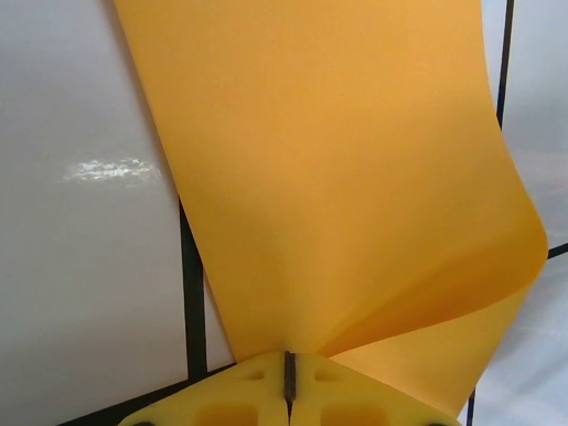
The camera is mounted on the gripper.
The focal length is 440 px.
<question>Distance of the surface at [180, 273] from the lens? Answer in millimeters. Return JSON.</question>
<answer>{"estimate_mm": 78}</answer>
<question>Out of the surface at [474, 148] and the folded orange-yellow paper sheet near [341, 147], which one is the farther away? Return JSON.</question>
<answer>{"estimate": "surface at [474, 148]"}</answer>
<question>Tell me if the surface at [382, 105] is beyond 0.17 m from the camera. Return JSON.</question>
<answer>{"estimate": false}</answer>
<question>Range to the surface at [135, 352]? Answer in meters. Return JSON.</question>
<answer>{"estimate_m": 0.075}</answer>
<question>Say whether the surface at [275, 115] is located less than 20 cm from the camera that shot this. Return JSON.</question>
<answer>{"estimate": true}</answer>
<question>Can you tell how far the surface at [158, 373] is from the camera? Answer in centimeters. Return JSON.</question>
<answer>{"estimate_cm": 7.8}</answer>
